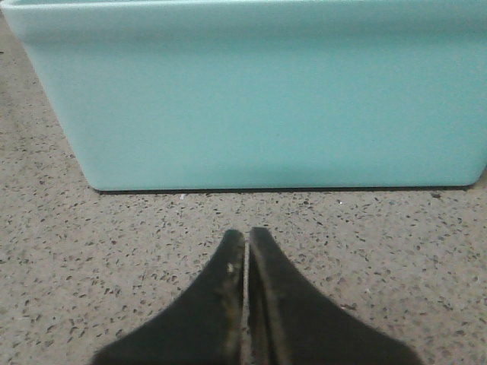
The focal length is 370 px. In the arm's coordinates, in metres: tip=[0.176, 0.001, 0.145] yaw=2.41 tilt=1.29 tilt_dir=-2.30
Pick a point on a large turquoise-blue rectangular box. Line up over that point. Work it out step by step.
Large turquoise-blue rectangular box: at (258, 99)
Going straight down, the gripper lands at: (239, 347)
Gap right in the image ≈ 0.007 m
Gap up in the image ≈ 0.088 m
Image right, in the arm's axes = (cos(yaw), sin(yaw)) = (cos(2.41), sin(2.41)) = (-0.744, 0.668)
Image up, in the arm's axes = (-sin(yaw), cos(yaw)) = (-0.668, -0.744)
Move = gap right * image right + gap up * image up = 0.007 * (-0.744, 0.668) + 0.088 * (-0.668, -0.744) = (-0.064, -0.061) m
Target = tip + move = (0.176, 0.001) + (-0.064, -0.061) = (0.112, -0.060) m
Distance to move = sqrt((-0.064)^2 + (-0.061)^2) = 0.088 m
Already lined up (within 0.02 m)? 0.088 >= 0.02, so no
